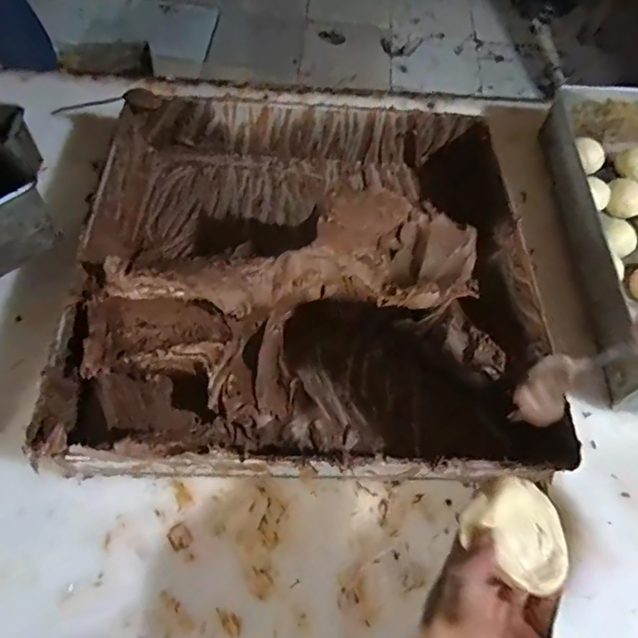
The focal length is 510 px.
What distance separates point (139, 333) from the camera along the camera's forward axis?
0.415 metres

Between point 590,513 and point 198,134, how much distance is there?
562 millimetres

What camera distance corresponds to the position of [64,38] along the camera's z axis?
225.4 cm

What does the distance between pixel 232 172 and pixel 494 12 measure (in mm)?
2355

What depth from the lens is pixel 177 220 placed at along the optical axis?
1.885ft

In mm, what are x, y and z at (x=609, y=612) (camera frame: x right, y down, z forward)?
(229, 231, 404)

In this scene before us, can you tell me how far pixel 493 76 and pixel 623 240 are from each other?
6.160 ft

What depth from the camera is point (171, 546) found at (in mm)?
405

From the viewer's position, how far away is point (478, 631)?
0.818 ft

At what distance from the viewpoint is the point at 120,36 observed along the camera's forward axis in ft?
7.582

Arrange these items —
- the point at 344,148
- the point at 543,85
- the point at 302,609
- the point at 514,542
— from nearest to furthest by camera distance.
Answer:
the point at 514,542 < the point at 302,609 < the point at 344,148 < the point at 543,85

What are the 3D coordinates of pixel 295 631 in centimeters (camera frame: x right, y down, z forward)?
(-1.8, 23.2, 38.2)

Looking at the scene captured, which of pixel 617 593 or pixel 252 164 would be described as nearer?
pixel 617 593

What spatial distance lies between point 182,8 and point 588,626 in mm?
2638

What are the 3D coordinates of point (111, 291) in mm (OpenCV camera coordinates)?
(-175, -23, 435)

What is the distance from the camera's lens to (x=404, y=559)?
1.357 ft

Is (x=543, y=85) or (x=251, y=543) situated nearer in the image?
(x=251, y=543)

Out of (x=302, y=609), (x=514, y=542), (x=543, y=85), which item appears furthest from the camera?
(x=543, y=85)

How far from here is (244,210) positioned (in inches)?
23.39

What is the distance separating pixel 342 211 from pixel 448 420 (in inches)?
8.66

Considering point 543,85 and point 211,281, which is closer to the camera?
point 211,281

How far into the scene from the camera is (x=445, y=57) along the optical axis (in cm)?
220.7

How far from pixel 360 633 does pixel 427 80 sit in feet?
7.166
